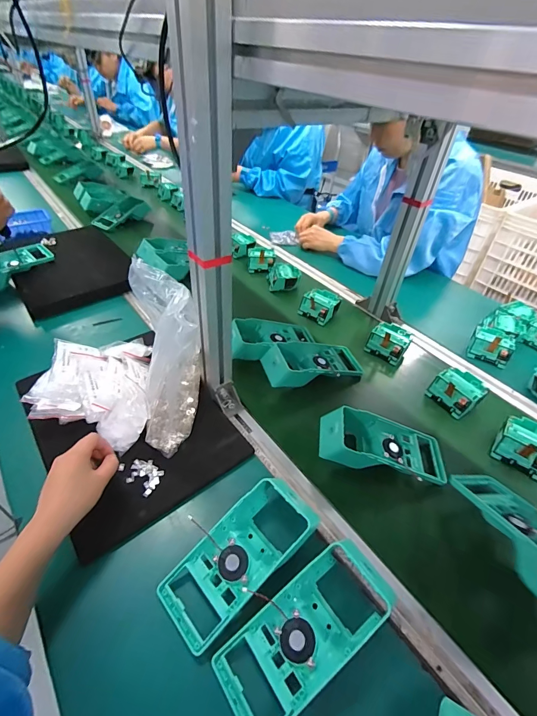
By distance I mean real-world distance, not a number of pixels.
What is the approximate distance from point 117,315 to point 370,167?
0.85 metres

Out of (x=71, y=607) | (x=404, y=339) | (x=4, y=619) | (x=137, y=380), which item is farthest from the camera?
(x=404, y=339)

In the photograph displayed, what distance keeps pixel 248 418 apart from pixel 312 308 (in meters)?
0.33

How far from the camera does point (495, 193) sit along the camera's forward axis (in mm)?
1704

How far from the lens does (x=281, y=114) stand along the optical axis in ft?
1.20

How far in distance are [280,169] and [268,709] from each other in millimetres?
1478

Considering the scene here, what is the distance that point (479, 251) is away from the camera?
1367mm

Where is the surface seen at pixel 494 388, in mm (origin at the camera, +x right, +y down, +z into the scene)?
(428, 58, 651)

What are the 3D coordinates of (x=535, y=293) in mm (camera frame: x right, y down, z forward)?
(991, -240, 1280)

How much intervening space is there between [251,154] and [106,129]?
1142mm

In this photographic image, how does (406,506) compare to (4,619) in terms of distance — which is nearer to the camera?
(4,619)

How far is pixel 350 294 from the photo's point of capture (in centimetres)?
89.4

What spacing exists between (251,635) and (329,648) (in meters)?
0.08

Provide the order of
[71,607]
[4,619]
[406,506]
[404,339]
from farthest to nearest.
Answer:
[404,339] → [406,506] → [71,607] → [4,619]

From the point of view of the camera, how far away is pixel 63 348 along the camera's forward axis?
1.793 feet

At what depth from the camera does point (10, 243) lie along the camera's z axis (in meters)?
0.95

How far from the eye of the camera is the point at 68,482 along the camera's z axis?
37.6 cm

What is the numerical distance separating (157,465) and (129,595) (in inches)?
6.01

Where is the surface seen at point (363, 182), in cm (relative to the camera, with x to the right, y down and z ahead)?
(29.1, -53.8, 105.5)

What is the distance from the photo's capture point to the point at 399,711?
0.32 meters

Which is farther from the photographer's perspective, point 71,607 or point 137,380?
point 137,380

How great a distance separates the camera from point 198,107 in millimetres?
317

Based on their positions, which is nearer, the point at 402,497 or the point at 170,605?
the point at 170,605
